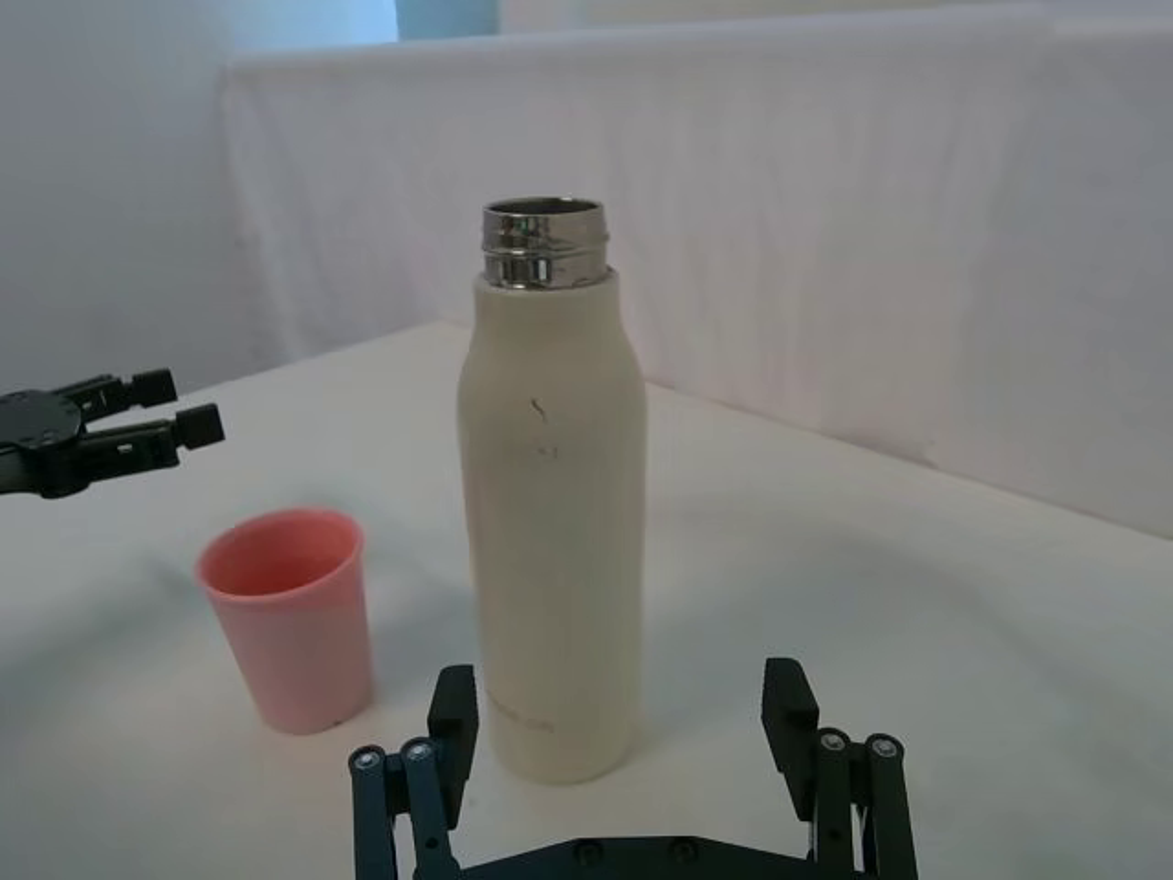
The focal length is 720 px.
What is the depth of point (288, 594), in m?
0.280
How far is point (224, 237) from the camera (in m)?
0.989
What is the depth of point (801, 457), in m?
0.561
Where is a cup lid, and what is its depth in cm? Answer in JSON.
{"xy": [288, 613], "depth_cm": 28.4}
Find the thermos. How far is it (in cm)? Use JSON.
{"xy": [550, 530], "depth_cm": 24.0}
